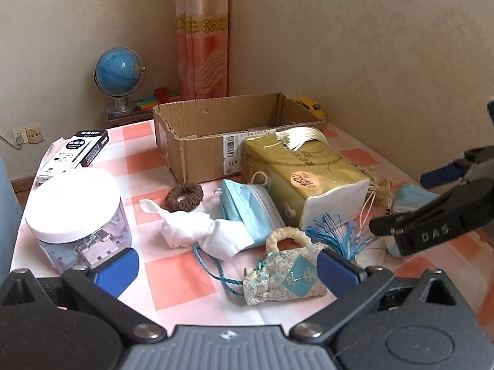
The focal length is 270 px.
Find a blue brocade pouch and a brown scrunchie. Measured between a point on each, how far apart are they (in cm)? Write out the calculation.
Blue brocade pouch: pixel (286, 274), depth ~ 20.8 cm
Brown scrunchie: pixel (183, 196), depth ~ 32.7 cm
Offset across the image ~ 11.6 cm
Depth offset = 32.7 - 20.8 = 11.9 cm
Straight-line distance = sqrt(offset across the image**2 + depth offset**2) = sqrt(11.6**2 + 11.9**2) = 16.6 cm
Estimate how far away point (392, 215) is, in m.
0.200
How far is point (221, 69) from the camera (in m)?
0.935
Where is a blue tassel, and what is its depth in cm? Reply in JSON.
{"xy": [337, 233], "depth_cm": 27.8}
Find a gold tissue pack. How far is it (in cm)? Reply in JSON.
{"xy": [300, 174], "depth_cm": 27.0}
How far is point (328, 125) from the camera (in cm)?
53.6
